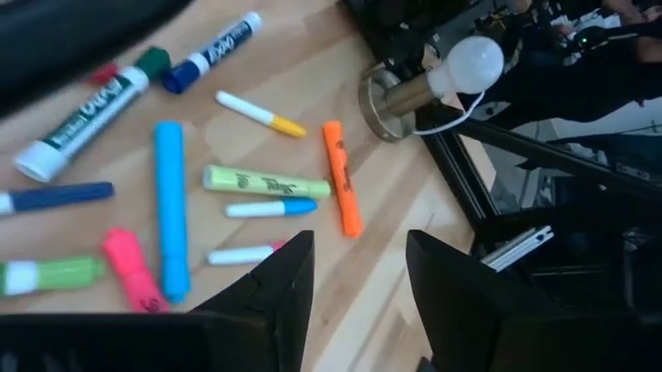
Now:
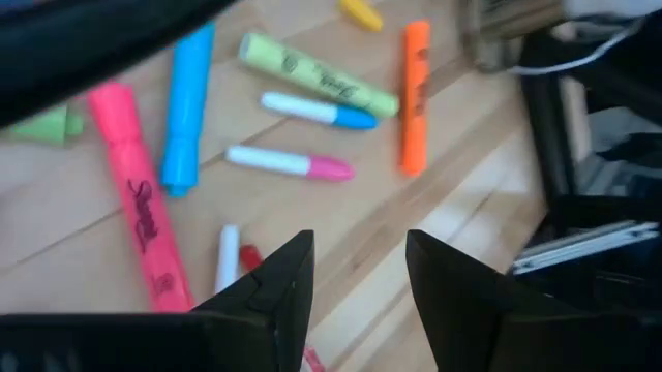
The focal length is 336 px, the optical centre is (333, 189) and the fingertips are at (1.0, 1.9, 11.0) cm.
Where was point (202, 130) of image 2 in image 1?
[187, 248]
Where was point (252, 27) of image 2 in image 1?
[209, 160]
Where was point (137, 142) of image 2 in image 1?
[142, 270]
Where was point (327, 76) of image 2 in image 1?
[271, 183]
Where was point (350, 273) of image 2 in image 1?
[323, 327]
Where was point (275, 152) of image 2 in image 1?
[244, 248]
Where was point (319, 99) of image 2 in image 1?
[268, 199]
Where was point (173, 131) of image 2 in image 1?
[166, 254]
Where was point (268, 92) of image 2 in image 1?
[230, 204]
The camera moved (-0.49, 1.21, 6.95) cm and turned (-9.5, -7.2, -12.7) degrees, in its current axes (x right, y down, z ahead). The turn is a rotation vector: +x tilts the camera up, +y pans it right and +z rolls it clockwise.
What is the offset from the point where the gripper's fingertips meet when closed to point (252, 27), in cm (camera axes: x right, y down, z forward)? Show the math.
Same point in image 1: (209, 160)
Lens distortion: small
Without the rotation = (209, 160) rotated by (9.5, 7.2, 12.7) degrees = (267, 83)
Parallax in y = 83 - 27 = 56 px
Pixels from centre = 83 - 189 = -106 px
Depth = (focal length * move down - pixels from centre * move ahead) / parallax = (336 * 1.21 - (-106) * 6.95) / 56 = (406.56 - (-736.7)) / 56 = 1143.26 / 56 = 20.4 cm
Right of the camera = (x - centre x) * depth / focal length = (252 - 333) * 20.4 / 336 = -4.9 cm
Down from the camera = (y - centre y) * depth / focal length = (27 - 189) * 20.4 / 336 = -9.8 cm
From the fingertips = (right, down, depth) - fingertips = (-4.9, -9.8, 20.4) - (1.0, 1.9, 11.0) = (-5.9, -11.7, 9.4) cm
Between the fingers? no
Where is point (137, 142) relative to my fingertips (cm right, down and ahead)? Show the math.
Same point in image 1: (142, 270)
Lens distortion: small
Without the rotation = (142, 270) rotated by (9.5, 7.2, 12.7) degrees = (191, 174)
Parallax in x = 191 - 137 = 54 px
Pixels from centre = 191 - 333 = -142 px
Depth = (focal length * move right - pixels from centre * move ahead) / parallax = (336 * (-0.49) - (-142) * 6.95) / 54 = (-164.64 - (-986.9)) / 54 = 822.26 / 54 = 15.2 cm
Right of the camera ≈ -9.0 cm
Down from the camera ≈ -2.2 cm
From the fingertips = (right, down, depth) - fingertips = (-9.0, -2.2, 15.2) - (1.0, 1.9, 11.0) = (-10.0, -4.1, 4.2) cm
Between the fingers? no
